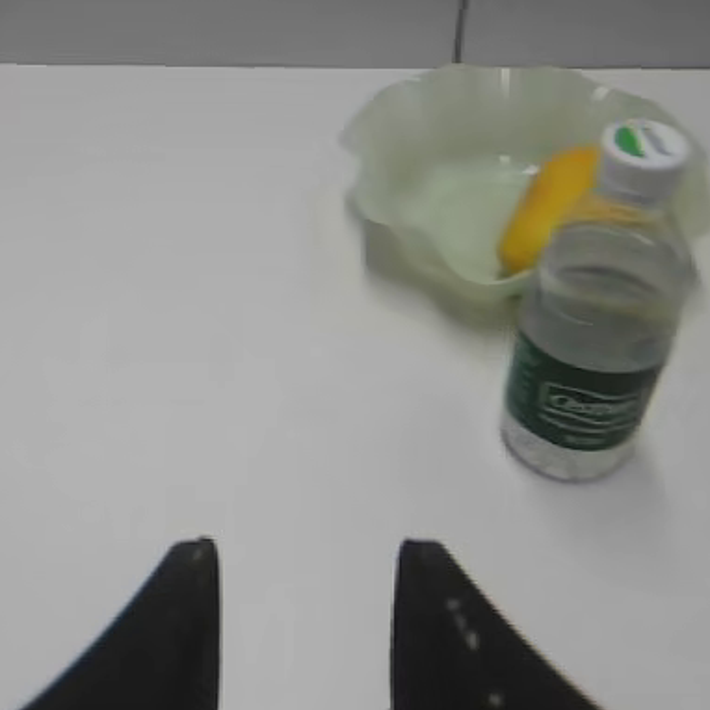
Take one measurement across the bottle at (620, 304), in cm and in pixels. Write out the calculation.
Physical size ~ 5.9 cm
Edge pixels: (533, 276), (678, 324)
Size in pixels = sqrt((678 - 533)**2 + (324 - 276)**2) = 153 px
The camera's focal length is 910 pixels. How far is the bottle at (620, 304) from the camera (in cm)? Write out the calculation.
Depth = focal length * physical size / size in pixels = 910 * 5.9 / 153 = 35.1 cm
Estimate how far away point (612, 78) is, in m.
0.70
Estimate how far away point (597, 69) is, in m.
0.71
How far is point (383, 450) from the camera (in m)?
0.45
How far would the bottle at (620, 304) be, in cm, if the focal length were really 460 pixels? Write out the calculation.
Depth = focal length * physical size / size in pixels = 460 * 5.9 / 153 = 17.7 cm
